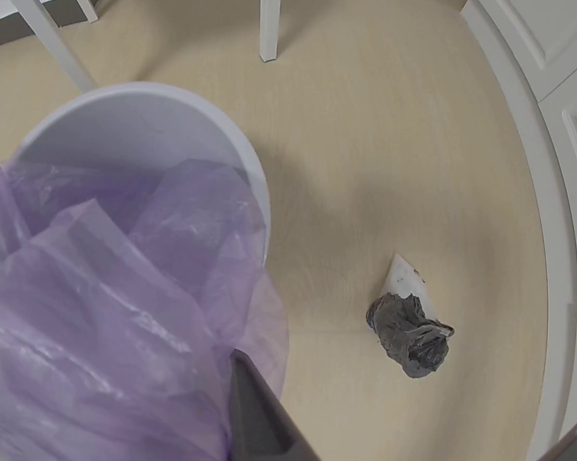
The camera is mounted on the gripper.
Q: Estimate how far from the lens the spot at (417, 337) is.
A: Around 252mm
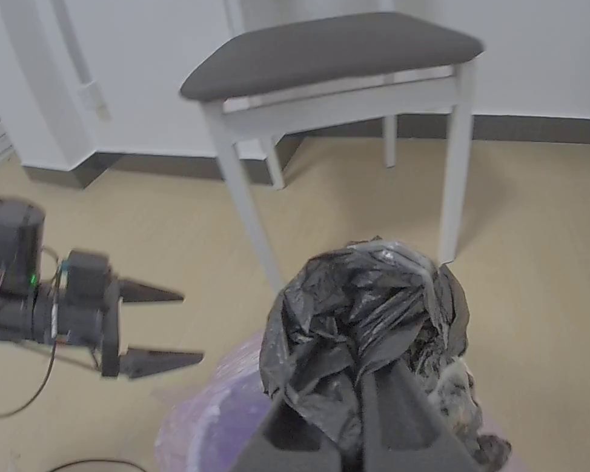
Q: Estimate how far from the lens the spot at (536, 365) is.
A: Around 414mm
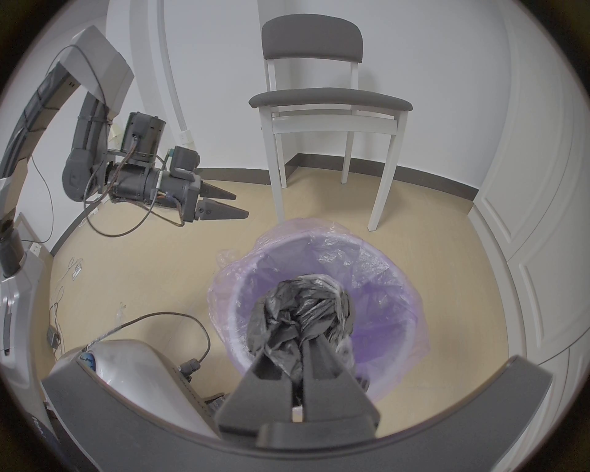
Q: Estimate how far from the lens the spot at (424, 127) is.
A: Around 578mm
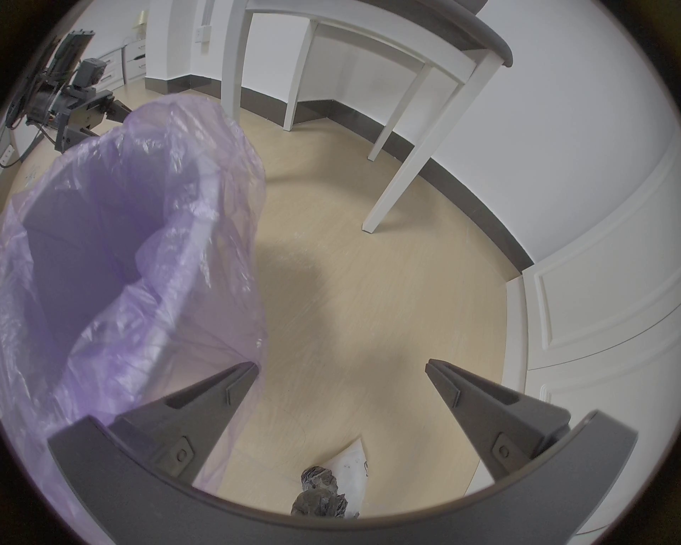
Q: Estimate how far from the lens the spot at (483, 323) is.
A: Around 449mm
